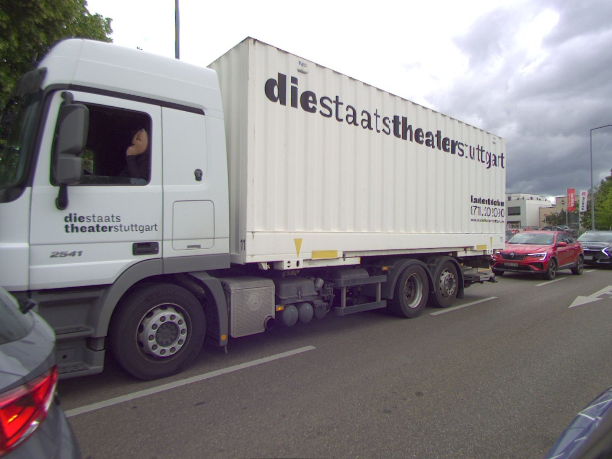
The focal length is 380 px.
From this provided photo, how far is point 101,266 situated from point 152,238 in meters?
0.52

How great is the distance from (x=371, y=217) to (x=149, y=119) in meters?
3.52

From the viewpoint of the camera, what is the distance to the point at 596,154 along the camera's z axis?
37.1 metres

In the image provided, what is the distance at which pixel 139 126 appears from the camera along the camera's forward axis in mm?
3748

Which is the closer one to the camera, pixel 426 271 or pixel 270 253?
pixel 270 253

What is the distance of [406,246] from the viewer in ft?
21.5

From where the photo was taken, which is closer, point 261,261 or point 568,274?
point 261,261

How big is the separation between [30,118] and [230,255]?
2454mm

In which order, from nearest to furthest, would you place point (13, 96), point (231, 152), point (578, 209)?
point (13, 96) < point (231, 152) < point (578, 209)

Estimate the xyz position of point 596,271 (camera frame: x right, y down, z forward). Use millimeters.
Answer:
(10869, 1505, 14920)

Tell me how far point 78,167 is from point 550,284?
1198cm

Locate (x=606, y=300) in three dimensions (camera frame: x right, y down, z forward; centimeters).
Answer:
(644, 147, 855)

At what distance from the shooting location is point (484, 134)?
853cm

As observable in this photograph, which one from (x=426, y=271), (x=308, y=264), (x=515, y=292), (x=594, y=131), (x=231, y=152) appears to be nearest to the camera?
(x=231, y=152)

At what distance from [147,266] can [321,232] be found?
7.87 ft

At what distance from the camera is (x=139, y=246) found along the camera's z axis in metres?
3.55

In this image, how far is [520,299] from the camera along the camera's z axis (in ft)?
28.0

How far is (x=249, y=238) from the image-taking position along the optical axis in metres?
4.42

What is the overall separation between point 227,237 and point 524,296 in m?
7.69

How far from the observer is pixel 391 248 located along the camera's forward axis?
638 centimetres

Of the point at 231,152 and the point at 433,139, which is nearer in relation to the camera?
the point at 231,152

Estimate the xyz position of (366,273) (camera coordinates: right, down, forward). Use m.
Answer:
(0.97, 0.68, 6.20)

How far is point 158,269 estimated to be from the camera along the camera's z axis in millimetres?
3687
